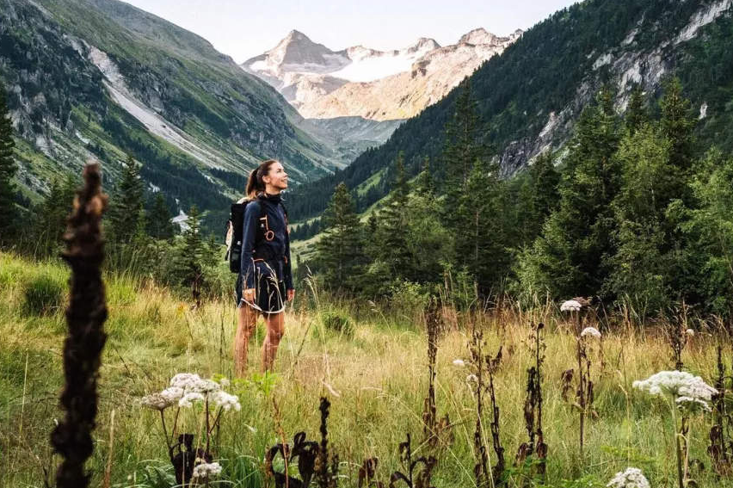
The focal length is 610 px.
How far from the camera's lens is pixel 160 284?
41.3ft

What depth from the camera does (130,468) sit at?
3334mm

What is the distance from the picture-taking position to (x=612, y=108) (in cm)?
3553

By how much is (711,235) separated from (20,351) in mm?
26150

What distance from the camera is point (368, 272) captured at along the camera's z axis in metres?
45.3

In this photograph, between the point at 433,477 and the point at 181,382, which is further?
the point at 433,477

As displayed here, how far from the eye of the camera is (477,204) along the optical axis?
4710 cm

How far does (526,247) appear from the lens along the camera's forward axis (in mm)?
36213

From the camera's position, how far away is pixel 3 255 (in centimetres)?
1030

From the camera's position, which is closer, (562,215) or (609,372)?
(609,372)

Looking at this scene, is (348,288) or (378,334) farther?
(348,288)

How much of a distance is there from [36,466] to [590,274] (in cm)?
2882

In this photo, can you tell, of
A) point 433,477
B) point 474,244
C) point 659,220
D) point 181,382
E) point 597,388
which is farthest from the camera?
point 474,244

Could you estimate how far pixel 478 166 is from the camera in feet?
178

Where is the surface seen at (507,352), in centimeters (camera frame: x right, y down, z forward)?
(154, 116, 696)

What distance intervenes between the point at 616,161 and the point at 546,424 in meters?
26.6

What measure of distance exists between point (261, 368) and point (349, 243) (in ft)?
168

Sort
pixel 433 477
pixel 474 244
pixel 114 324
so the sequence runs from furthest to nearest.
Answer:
1. pixel 474 244
2. pixel 114 324
3. pixel 433 477

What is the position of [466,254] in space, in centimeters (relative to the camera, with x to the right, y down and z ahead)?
(737, 58, 4603)

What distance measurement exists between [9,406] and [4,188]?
4735 centimetres

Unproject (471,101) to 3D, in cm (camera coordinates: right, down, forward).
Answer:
(1257, -1727, 7258)

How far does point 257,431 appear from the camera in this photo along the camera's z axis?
3805 mm

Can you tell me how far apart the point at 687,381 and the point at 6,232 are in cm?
3961
